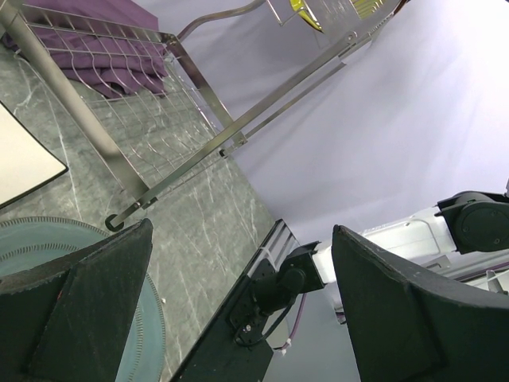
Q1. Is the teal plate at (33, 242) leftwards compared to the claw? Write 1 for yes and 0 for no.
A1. 1

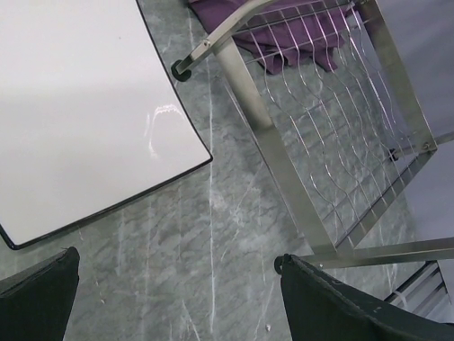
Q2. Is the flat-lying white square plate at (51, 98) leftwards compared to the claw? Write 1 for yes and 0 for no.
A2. 1

